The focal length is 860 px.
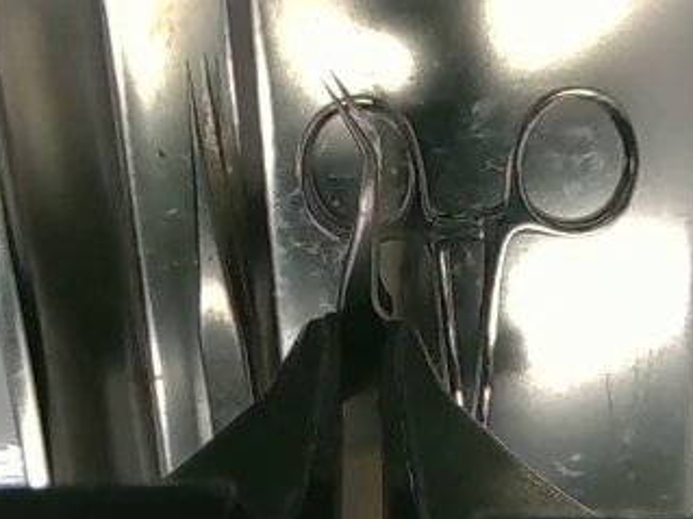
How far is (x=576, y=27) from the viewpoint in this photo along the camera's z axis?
157 mm

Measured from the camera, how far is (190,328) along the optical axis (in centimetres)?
18.0

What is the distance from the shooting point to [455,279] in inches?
6.73

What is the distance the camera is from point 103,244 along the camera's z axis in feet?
0.545

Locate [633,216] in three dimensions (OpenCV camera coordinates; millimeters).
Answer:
(56, -9, 165)

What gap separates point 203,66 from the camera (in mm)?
165

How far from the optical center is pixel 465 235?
168 millimetres

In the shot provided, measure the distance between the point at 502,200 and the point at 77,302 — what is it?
0.082m

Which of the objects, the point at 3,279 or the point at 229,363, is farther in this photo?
the point at 229,363

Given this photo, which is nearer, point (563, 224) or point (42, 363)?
point (42, 363)

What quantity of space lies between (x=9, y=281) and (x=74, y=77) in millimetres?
43

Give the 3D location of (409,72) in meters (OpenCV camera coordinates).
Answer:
(0.012, -0.036, 0.162)

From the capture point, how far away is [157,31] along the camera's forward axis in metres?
0.163

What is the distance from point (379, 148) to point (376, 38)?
2.1 cm

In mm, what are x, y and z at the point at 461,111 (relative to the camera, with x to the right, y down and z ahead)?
(22, -28, 163)

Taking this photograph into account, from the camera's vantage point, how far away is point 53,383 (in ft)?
0.466

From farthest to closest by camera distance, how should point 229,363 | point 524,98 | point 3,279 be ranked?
point 229,363, point 524,98, point 3,279

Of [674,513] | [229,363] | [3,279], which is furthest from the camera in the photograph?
[229,363]

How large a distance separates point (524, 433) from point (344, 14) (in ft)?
0.306

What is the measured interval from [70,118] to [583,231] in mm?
99

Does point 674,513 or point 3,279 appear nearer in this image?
point 674,513

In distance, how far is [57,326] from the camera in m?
0.144

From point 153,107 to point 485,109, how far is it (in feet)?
0.212
